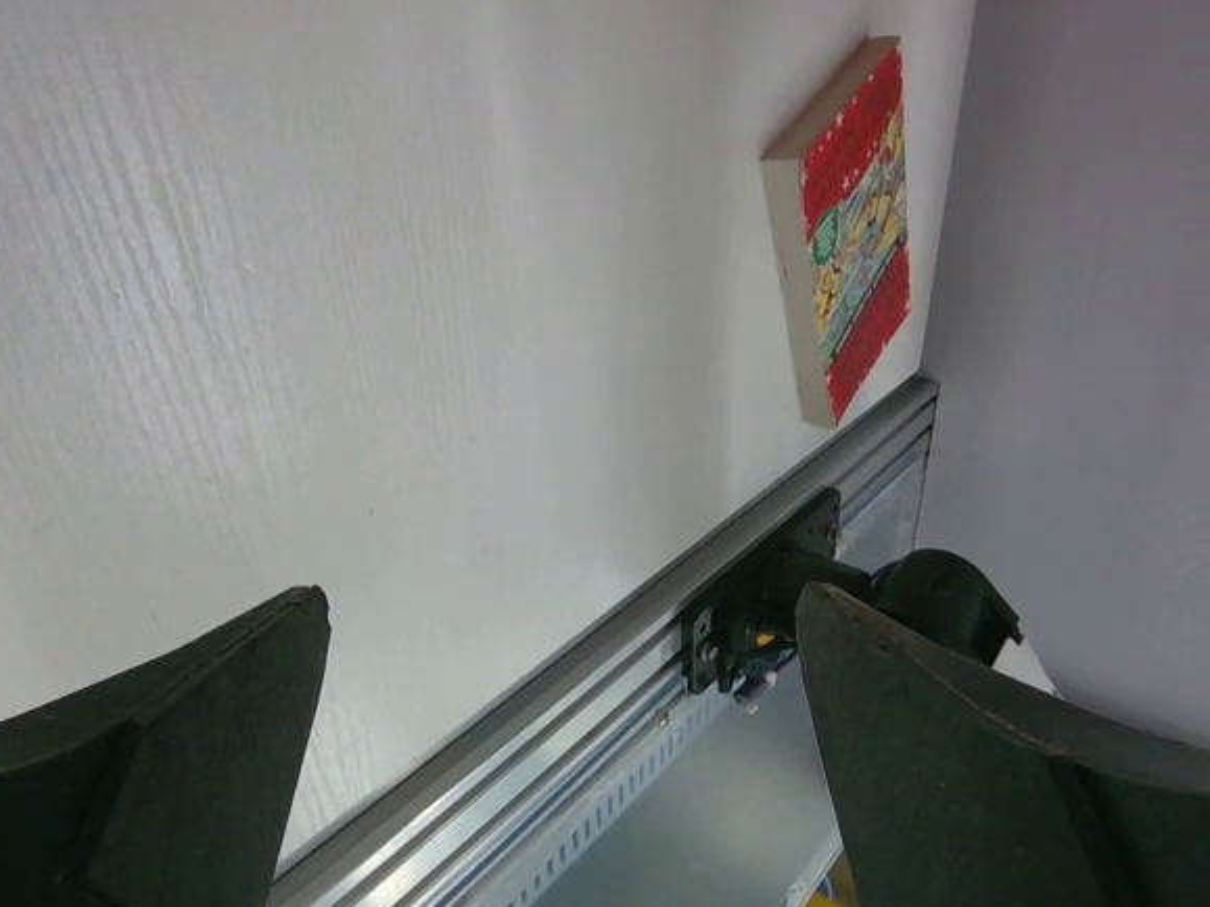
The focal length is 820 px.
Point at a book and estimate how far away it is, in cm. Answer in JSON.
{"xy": [832, 174], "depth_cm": 44.8}
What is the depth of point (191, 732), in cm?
9.6
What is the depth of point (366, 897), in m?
0.36
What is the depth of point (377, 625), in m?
0.32
